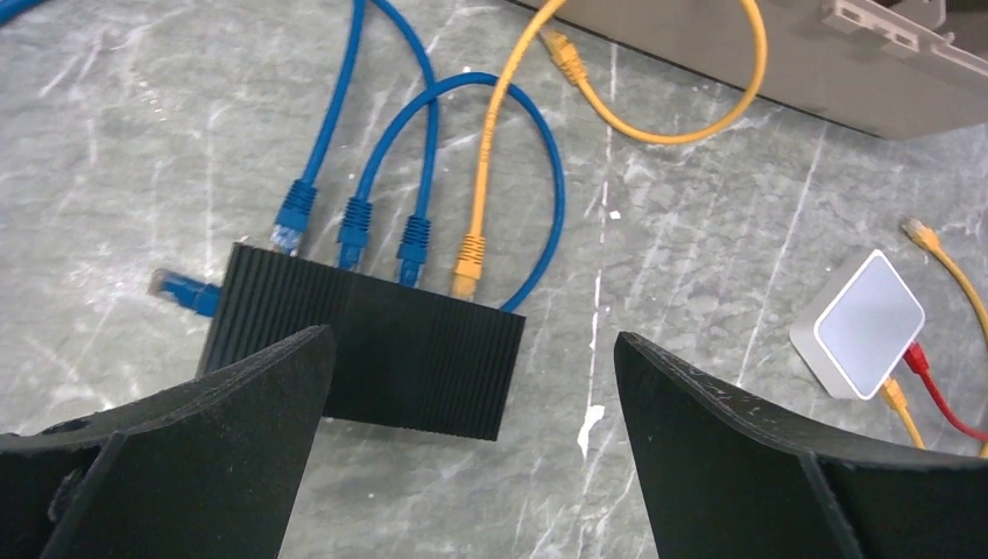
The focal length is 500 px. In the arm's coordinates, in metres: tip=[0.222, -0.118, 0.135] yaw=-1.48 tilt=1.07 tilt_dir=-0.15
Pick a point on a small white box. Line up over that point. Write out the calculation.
Small white box: pixel (855, 328)
Where the gripper would land: (400, 344)
Gap right in the image ≈ 0.332 m
Gap up in the image ≈ 0.016 m
Image right, in the arm's axes = (cos(yaw), sin(yaw)) = (cos(-1.48), sin(-1.48)) = (0.091, -0.996)
Image up, in the arm's axes = (-sin(yaw), cos(yaw)) = (0.996, 0.091)
Move = gap right * image right + gap up * image up = 0.332 * (0.091, -0.996) + 0.016 * (0.996, 0.091) = (0.046, -0.329) m
New position = tip + move = (0.222, -0.118) + (0.046, -0.329) = (0.268, -0.447) m
Distance to move = sqrt(0.046^2 + (-0.329)^2) = 0.332 m
Lined up before the move (within 0.02 m)? 0.332 >= 0.02, so no
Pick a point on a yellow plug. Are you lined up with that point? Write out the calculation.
Yellow plug: pixel (467, 267)
Where the gripper would land: (400, 344)
Gap right in the image ≈ 0.035 m
Gap up in the image ≈ 0.039 m
Image right, in the arm's axes = (cos(yaw), sin(yaw)) = (cos(-1.48), sin(-1.48)) = (0.091, -0.996)
Image up, in the arm's axes = (-sin(yaw), cos(yaw)) = (0.996, 0.091)
Move = gap right * image right + gap up * image up = 0.035 * (0.091, -0.996) + 0.039 * (0.996, 0.091) = (0.042, -0.031) m
New position = tip + move = (0.222, -0.118) + (0.042, -0.031) = (0.264, -0.149) m
Distance to move = sqrt(0.042^2 + (-0.031)^2) = 0.052 m
Lined up (within 0.02 m)? 0.052 >= 0.02, so no
